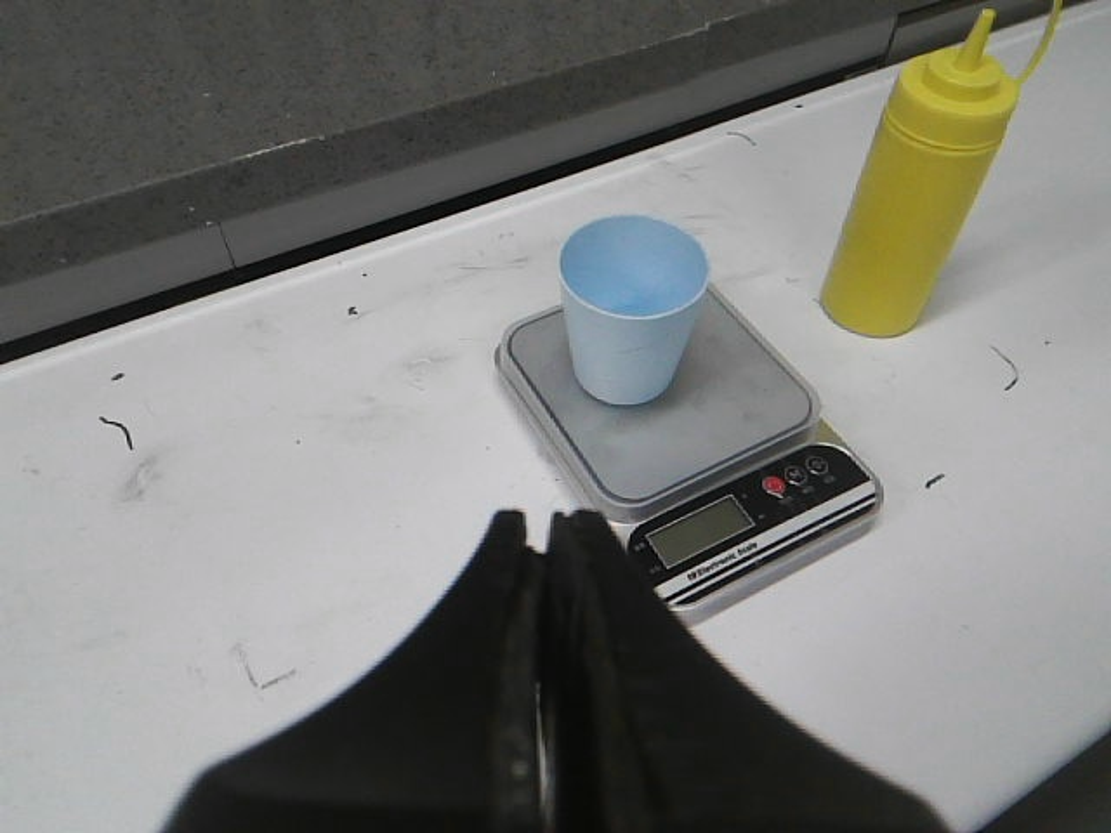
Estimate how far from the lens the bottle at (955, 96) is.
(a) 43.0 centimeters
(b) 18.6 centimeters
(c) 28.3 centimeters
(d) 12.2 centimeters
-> a
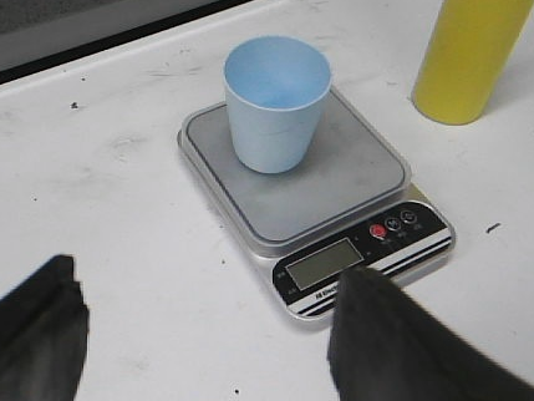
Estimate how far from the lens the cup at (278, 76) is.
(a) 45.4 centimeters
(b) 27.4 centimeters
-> a
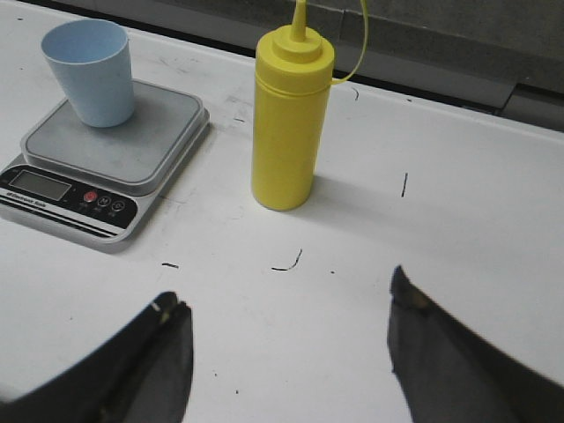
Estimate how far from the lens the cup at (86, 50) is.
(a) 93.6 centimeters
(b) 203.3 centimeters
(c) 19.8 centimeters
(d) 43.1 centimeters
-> d
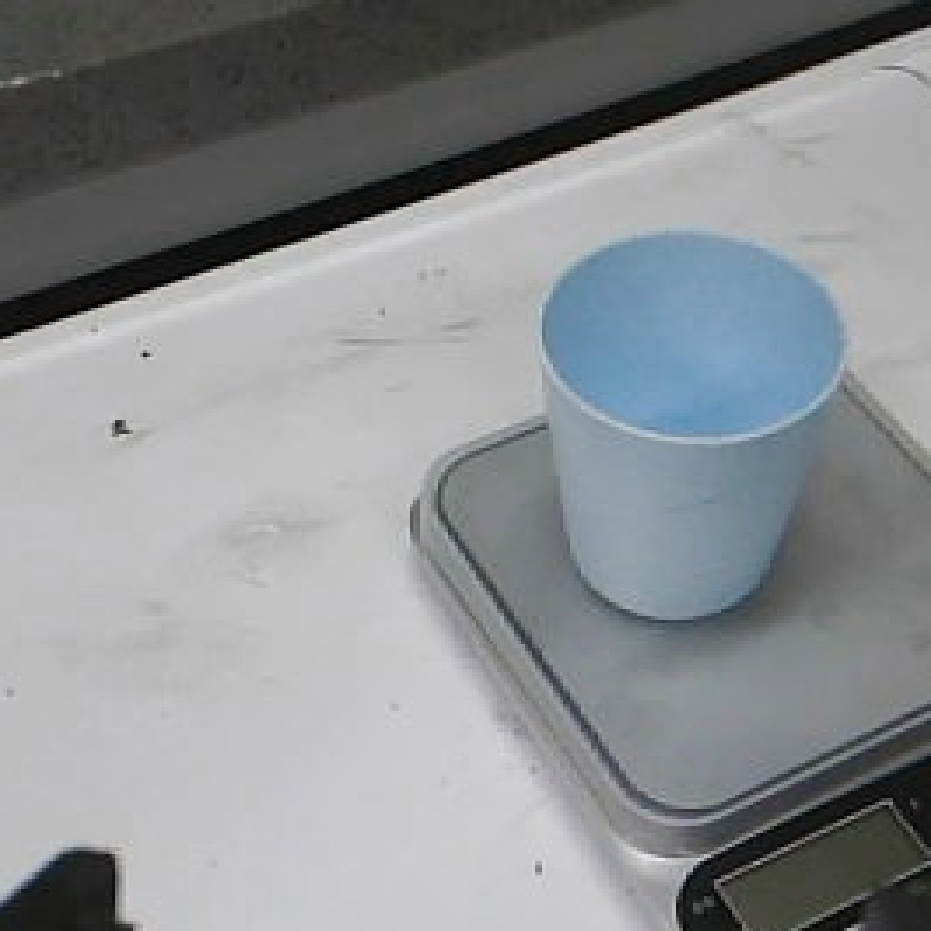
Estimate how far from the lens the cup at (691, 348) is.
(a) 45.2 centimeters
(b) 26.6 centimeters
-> a
